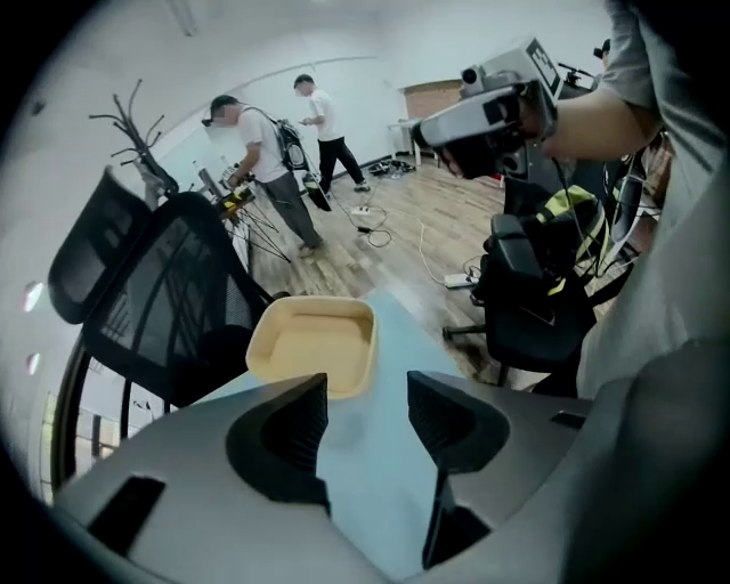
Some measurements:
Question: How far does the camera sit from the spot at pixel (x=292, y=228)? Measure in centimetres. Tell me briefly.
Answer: The range from the camera to the spot at pixel (x=292, y=228) is 149.9 centimetres.

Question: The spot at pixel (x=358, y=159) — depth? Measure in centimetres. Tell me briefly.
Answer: The z-distance from the camera to the spot at pixel (x=358, y=159) is 289.1 centimetres.

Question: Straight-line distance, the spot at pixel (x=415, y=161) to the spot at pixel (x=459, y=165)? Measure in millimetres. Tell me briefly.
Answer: Between the spot at pixel (x=415, y=161) and the spot at pixel (x=459, y=165), the distance is 3553 millimetres.

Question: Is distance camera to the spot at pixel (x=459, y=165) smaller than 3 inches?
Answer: no

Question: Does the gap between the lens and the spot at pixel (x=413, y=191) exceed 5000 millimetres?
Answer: no

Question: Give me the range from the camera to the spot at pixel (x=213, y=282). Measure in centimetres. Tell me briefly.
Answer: The spot at pixel (x=213, y=282) is at a depth of 28.0 centimetres.

